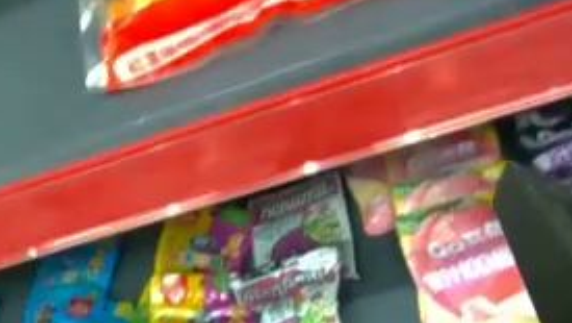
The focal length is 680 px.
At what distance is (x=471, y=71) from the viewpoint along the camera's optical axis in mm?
289

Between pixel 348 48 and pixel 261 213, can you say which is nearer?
pixel 348 48

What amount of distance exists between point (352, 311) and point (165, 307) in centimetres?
18.7

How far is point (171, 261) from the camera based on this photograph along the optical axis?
71.3 centimetres

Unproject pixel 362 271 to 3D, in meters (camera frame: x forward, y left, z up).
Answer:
(0.678, -0.072, -0.109)

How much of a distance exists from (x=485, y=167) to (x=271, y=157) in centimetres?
43.0

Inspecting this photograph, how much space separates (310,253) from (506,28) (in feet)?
1.365

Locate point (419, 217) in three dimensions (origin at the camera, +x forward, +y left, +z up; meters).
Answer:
(0.659, -0.121, -0.054)

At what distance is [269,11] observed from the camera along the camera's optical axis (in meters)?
0.311

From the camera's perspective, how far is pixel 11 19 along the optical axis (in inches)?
15.54

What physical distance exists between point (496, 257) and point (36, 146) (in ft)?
1.449

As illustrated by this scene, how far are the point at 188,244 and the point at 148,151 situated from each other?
0.437 metres

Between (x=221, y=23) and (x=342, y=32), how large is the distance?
0.054 meters

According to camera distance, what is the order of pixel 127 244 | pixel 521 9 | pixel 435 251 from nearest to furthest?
pixel 521 9
pixel 435 251
pixel 127 244

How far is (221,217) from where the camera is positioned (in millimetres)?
746

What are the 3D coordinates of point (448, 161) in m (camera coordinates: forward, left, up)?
(0.701, -0.155, -0.002)

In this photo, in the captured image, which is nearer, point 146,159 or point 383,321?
point 146,159

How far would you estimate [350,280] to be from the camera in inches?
26.63

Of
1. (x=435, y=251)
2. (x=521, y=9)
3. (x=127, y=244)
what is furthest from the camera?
(x=127, y=244)

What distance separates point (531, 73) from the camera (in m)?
0.291

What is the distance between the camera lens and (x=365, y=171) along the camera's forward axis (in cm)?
73.2

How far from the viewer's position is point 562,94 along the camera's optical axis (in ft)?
0.968
